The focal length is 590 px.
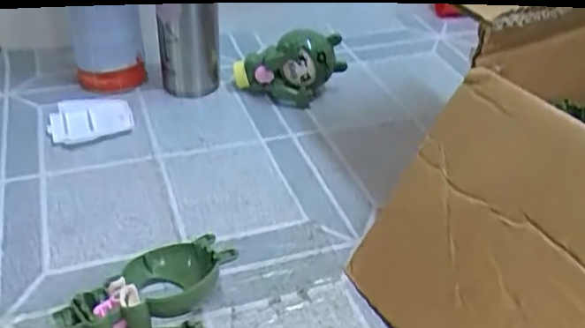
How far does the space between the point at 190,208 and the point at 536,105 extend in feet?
0.82

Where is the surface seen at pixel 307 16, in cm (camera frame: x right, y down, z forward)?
(1.8, -18.2, 72.2)

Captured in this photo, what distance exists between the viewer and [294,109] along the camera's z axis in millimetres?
571

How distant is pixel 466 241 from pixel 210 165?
0.23m

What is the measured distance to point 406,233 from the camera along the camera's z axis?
0.37 meters

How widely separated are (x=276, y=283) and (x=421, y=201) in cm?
10.7

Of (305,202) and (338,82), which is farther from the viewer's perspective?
(338,82)

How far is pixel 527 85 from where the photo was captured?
393 mm

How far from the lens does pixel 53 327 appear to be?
33.8 cm

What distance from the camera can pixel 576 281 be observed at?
280 millimetres

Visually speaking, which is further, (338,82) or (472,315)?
(338,82)

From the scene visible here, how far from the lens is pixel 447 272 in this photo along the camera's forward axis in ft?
1.09

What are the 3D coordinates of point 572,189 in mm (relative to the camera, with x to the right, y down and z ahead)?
(138, 12, 290)

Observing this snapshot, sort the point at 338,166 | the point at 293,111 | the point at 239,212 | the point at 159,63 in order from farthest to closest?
the point at 159,63 → the point at 293,111 → the point at 338,166 → the point at 239,212

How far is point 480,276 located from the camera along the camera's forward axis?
31.6 cm

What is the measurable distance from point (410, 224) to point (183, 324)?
0.15m

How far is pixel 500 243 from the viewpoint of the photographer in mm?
314

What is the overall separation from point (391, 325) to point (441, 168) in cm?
10.0

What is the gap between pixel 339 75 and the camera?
58.0 cm

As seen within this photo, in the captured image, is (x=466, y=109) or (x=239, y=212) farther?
(x=239, y=212)

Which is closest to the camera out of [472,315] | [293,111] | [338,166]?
[472,315]

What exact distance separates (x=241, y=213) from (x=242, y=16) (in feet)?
0.80

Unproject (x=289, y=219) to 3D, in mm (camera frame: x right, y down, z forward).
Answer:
(-2, 41, 429)
